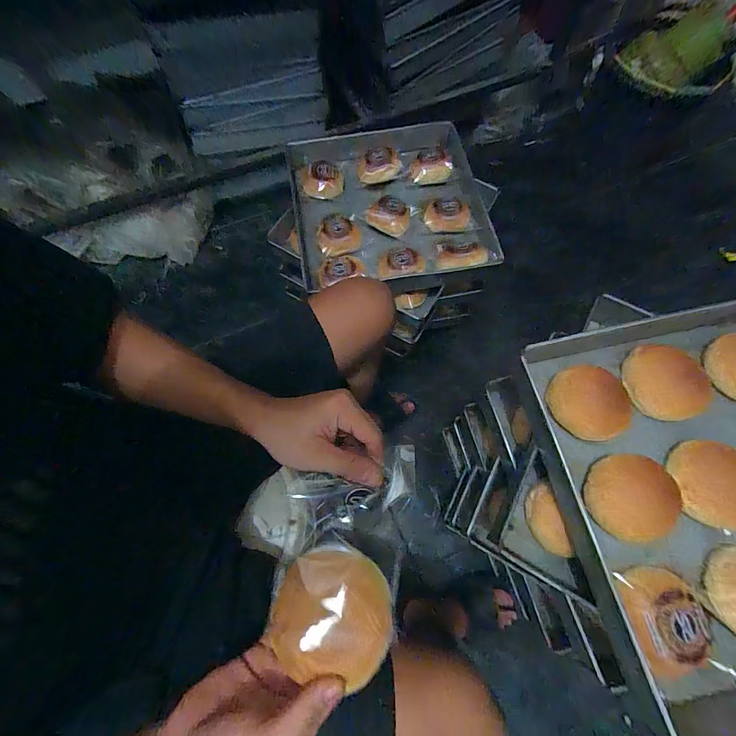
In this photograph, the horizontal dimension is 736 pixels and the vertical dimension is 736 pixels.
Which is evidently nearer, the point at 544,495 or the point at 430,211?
the point at 544,495

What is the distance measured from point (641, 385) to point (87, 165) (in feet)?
4.755

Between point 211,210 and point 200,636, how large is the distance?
1.159m

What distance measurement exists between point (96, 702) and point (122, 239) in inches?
44.80

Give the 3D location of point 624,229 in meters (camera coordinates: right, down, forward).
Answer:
(0.671, -0.362, 0.917)

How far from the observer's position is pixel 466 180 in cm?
80.4

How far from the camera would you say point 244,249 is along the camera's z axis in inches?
44.47

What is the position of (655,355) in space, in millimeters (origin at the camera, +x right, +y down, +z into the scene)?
(386, -17, 472)

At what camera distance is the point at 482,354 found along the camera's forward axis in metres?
0.976

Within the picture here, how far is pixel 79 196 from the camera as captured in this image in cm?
104.3

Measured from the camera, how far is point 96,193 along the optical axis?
1045 millimetres

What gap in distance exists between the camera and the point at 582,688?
799 mm

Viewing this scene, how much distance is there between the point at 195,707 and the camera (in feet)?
0.903

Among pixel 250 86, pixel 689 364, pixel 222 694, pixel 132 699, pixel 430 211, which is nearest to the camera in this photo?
pixel 222 694

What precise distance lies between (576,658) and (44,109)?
2045mm

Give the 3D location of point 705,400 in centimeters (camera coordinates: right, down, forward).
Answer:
(42.9, 4.1, 44.5)

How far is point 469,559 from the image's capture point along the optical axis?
82.8 cm

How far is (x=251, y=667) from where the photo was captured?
0.304m

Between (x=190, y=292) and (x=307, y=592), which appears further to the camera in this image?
(x=190, y=292)

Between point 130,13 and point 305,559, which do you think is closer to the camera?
point 305,559

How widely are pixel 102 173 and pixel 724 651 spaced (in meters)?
1.606

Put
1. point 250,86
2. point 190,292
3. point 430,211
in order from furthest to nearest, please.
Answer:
point 190,292, point 250,86, point 430,211

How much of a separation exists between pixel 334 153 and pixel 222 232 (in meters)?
0.501
